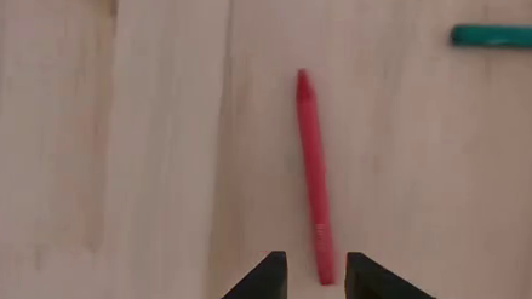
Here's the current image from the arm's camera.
the red crayon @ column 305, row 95 ahead of fingertips along the approach axis	6.4cm
finger alignment to the red crayon	0.2cm left, 4.0cm up
